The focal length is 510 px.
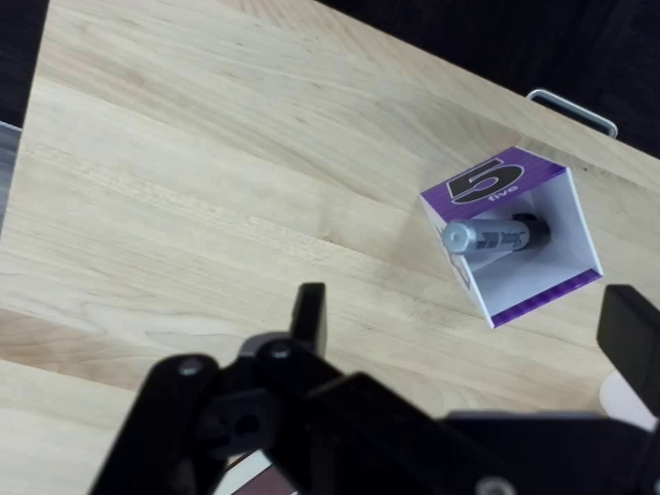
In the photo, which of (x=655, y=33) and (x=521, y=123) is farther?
(x=655, y=33)

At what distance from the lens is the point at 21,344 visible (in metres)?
0.40

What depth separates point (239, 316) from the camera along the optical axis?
40.0 centimetres

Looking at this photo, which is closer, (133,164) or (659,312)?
(659,312)

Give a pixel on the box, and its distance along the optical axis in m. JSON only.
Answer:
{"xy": [477, 185], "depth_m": 0.333}

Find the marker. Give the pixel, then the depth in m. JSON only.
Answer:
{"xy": [495, 236], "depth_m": 0.298}

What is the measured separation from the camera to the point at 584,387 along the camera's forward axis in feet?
1.45

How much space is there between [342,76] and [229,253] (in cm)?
15.1

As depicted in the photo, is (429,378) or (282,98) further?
(429,378)

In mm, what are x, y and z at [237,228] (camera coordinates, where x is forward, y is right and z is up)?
(377, -66, 14)

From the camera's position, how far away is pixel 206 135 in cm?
35.4

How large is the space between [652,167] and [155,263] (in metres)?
0.38

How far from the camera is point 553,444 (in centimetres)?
8.7

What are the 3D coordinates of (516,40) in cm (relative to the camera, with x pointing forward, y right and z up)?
(115.5, 43.4, 48.1)

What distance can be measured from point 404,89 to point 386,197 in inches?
3.04

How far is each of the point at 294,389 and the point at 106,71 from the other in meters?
0.30

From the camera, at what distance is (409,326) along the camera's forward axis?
1.351ft

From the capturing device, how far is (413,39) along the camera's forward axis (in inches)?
44.91

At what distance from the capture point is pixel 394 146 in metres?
0.36
